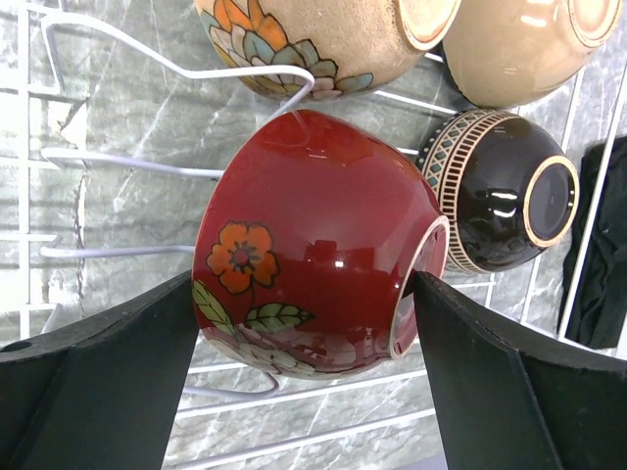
the dish rack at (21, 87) horizontal side vs hand ... left
forward gap from the jaw tips along the approach axis to the tan bowl at (356, 44) ... 48 millimetres
tool tip to the dish rack along axis ... 73 millimetres
the tan bowl at (356, 44) L-R distance from jaws ... 16 millimetres right
